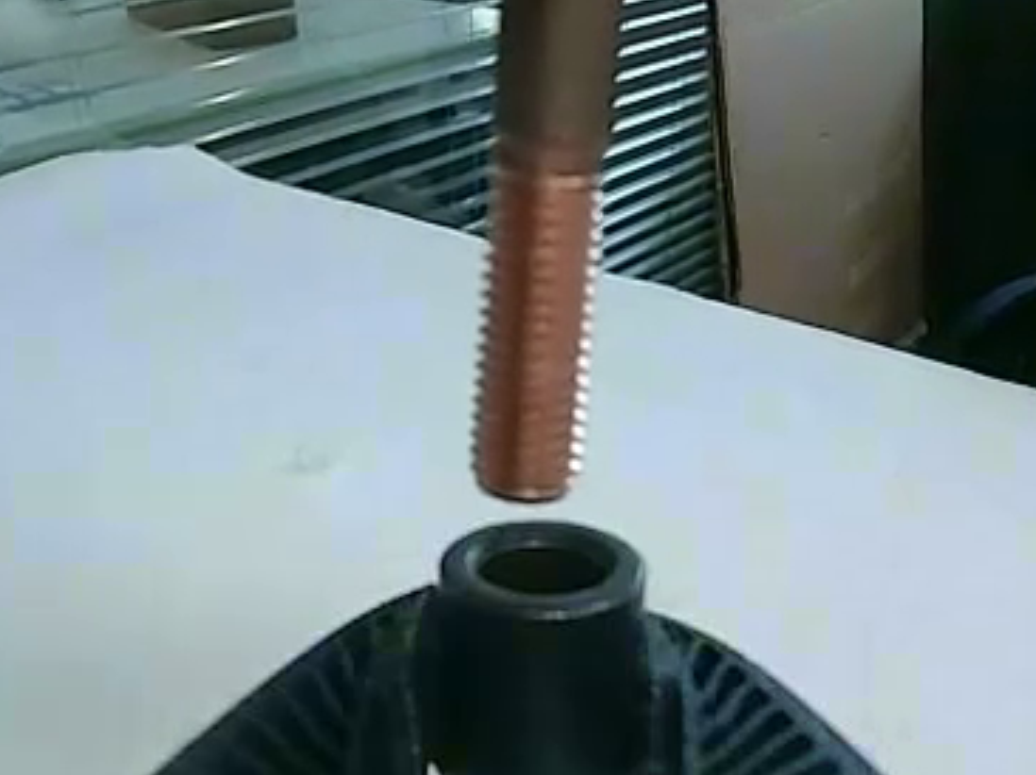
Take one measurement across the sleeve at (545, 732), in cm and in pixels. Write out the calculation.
True span ≈ 2.2 cm
Opposite edges: (423, 732), (649, 732)
Span in pixels = 649 − 423 = 226 px
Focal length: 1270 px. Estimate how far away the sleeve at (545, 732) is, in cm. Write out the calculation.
Distance = focal length × true span ÷ span in pixels = 1270 × 2.2 ÷ 226 = 12.4 cm
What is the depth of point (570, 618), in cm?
11.6
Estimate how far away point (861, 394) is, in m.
0.484
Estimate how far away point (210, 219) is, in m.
0.696
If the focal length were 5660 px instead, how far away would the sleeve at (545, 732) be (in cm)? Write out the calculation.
Distance = focal length × true span ÷ span in pixels = 5660 × 2.2 ÷ 226 = 55.1 cm
